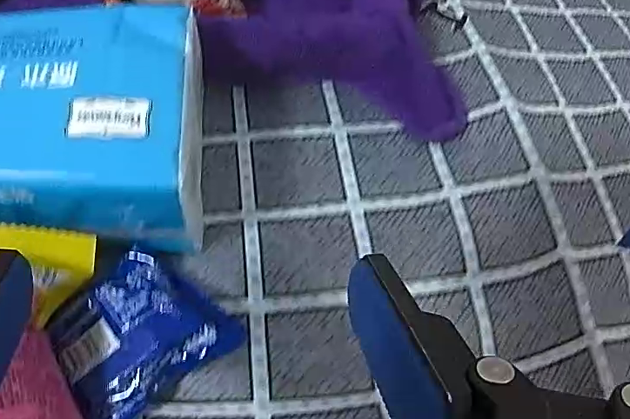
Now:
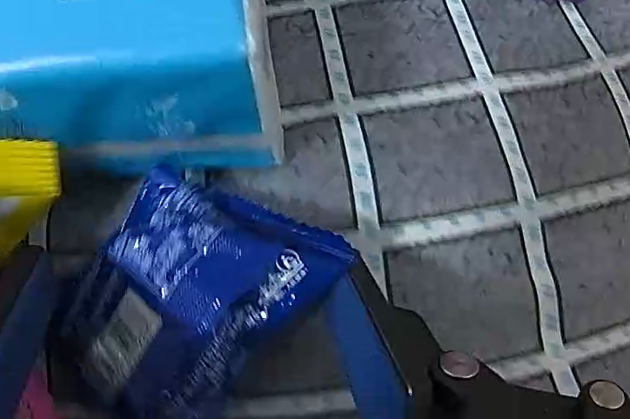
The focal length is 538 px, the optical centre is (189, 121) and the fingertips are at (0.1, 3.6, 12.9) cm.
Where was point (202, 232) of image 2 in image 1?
[159, 297]
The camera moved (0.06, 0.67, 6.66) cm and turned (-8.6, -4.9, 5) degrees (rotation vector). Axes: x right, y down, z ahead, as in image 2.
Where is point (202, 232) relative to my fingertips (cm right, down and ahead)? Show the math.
Same point in image 1: (159, 297)
Lens distortion: too large to triangulate
Estimated depth ≈ 11.1 cm
Right of the camera = (x - centre x) * depth / focal length = (202 - 189) * 11.1 / 538 = 0.3 cm
Down from the camera = (y - centre y) * depth / focal length = (232 - 121) * 11.1 / 538 = 2.3 cm
Offset = (right, down, depth) - fingertips = (0.3, 2.3, 11.1) - (0.1, 3.6, 12.9) = (0.2, -1.3, -1.8) cm
Between the fingers? maybe
